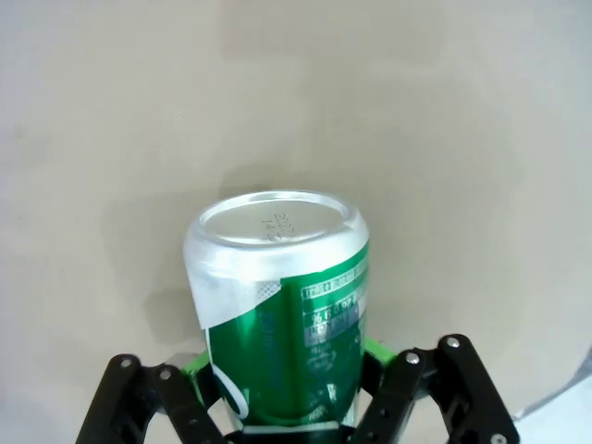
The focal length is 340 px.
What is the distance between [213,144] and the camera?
123mm

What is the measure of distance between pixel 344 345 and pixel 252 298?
3.4 cm

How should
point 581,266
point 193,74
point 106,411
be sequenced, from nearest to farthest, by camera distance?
point 106,411
point 193,74
point 581,266

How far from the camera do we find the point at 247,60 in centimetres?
11.1

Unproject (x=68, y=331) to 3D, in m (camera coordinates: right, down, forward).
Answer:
(-0.129, 0.059, 0.151)

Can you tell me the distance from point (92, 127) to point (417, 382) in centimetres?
15.3

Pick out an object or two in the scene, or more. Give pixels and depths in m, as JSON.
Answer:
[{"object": "green can", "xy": [288, 315], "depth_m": 0.090}]

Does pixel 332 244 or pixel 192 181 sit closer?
pixel 332 244

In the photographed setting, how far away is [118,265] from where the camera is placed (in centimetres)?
13.9

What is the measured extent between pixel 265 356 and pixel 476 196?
4.85 inches

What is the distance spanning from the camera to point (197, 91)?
0.113m

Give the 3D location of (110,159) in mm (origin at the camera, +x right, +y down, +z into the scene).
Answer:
(-76, -28, 119)

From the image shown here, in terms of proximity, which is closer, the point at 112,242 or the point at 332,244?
the point at 332,244

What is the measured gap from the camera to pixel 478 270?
16.4 cm

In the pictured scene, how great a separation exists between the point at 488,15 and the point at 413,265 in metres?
0.128

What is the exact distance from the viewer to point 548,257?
0.559 ft

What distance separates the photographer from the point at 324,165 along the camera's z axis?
0.430ft

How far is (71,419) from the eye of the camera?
7.31 inches
